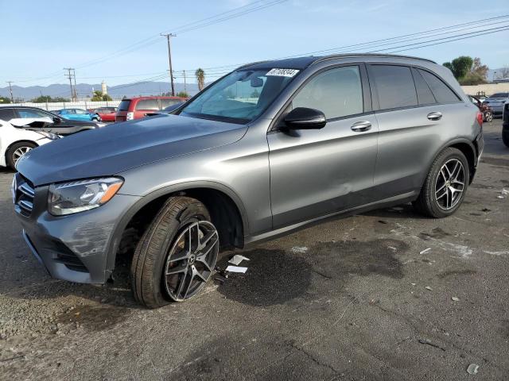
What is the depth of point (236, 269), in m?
3.494
